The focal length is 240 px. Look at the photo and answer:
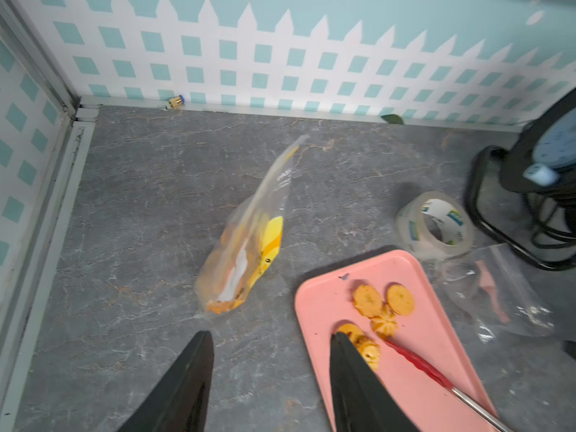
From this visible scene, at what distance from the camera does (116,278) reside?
1.012 ft

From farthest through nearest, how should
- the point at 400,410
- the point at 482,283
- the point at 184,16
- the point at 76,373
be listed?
1. the point at 482,283
2. the point at 184,16
3. the point at 76,373
4. the point at 400,410

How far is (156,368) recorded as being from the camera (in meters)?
0.285

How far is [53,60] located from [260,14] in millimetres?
345

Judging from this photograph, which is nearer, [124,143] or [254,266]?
[254,266]

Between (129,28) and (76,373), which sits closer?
(76,373)

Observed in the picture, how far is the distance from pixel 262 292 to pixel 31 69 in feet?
1.596

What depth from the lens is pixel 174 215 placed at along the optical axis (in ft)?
1.175

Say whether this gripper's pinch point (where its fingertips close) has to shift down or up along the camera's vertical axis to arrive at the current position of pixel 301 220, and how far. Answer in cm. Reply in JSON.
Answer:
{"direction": "up", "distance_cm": 4.2}

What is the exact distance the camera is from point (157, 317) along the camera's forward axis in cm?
30.5

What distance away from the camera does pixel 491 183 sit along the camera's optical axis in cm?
54.1

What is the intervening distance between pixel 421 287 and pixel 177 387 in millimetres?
422

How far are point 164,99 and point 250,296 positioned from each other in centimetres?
39.1

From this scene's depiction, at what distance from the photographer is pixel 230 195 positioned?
0.393 meters

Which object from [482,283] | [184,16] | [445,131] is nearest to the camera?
[184,16]

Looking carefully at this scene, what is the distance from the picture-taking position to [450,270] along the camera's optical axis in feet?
1.433

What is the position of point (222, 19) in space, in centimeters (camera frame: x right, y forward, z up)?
(-10.1, 35.4, 28.2)

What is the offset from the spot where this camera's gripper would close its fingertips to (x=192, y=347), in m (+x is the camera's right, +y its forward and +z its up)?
(-0.025, -0.014, 0.006)

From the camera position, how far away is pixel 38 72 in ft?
1.143

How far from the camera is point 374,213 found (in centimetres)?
44.4

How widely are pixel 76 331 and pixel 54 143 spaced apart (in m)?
0.312

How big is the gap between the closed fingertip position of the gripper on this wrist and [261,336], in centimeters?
25.5

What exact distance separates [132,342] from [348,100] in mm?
550

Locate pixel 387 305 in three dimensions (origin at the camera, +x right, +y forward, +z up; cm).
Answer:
(14.5, 37.6, -12.4)

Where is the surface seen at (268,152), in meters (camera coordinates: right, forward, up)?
(-0.037, 0.441, 0.109)

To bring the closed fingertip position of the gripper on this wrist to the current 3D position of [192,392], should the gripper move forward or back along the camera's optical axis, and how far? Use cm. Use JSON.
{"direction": "back", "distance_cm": 1.9}

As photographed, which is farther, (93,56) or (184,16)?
(93,56)
